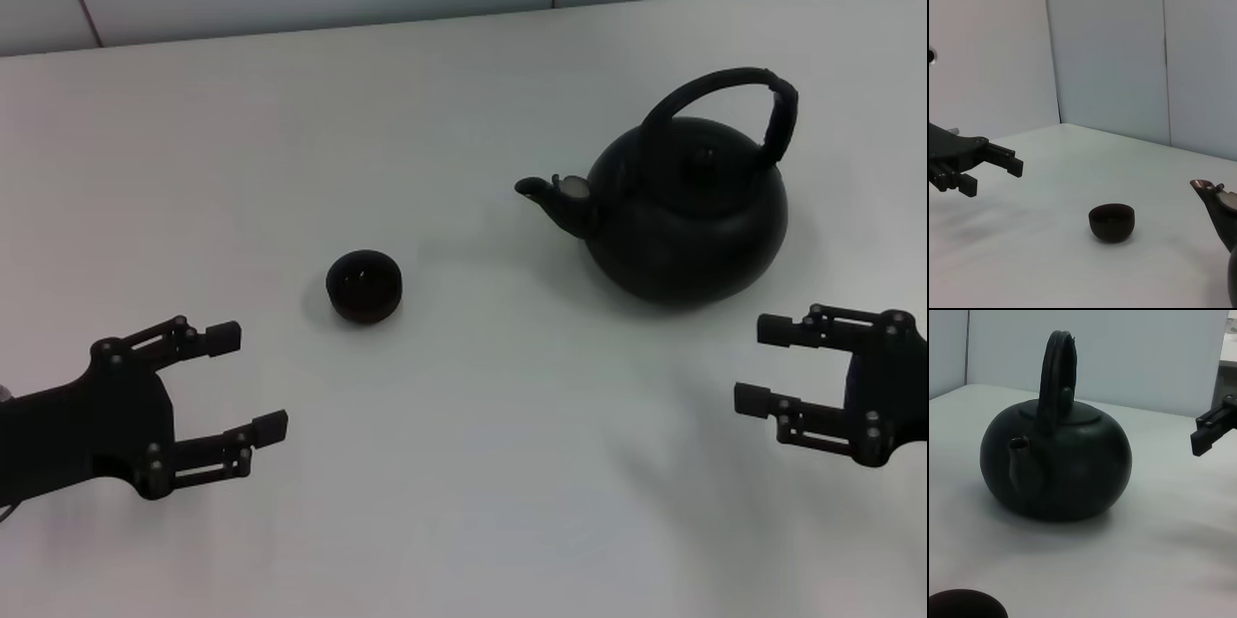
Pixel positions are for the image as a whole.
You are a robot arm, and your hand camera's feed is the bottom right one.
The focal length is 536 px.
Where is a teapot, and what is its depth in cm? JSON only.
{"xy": [1059, 458], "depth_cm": 42.1}
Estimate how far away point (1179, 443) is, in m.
0.693
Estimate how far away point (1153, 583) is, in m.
0.385
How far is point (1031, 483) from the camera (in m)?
0.421
